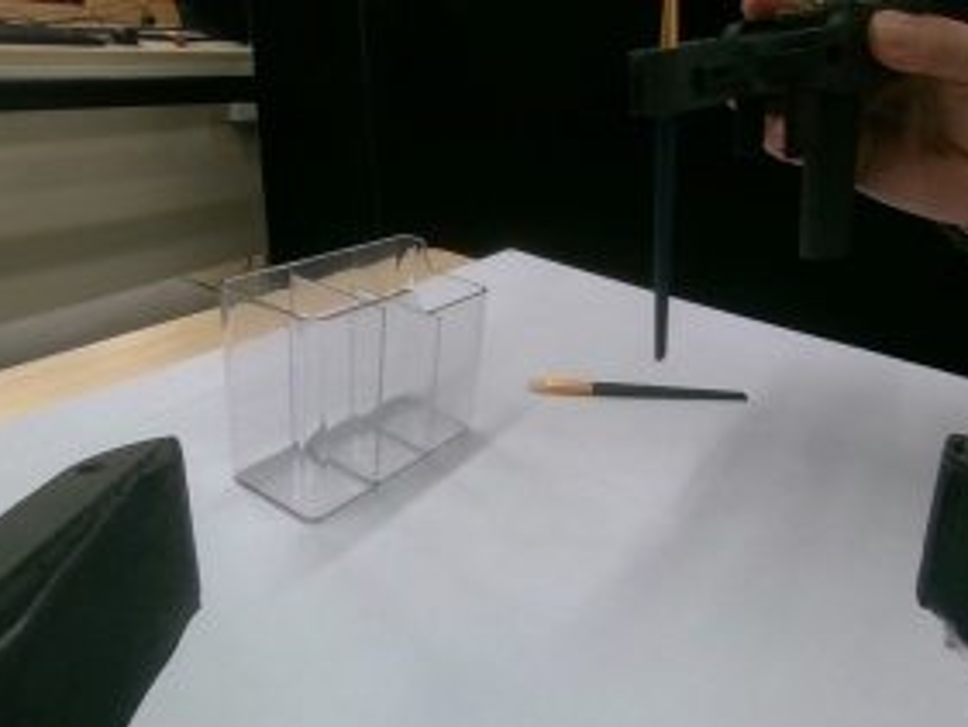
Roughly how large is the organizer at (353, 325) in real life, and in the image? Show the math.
True size: about 12.2 cm
Edges: (349, 248), (365, 489)
Size in pixels = sqrt((365 - 349)^2 + (489 - 248)^2) = 242 px
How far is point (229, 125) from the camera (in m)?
1.784
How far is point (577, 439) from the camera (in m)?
0.433
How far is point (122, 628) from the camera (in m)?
0.071
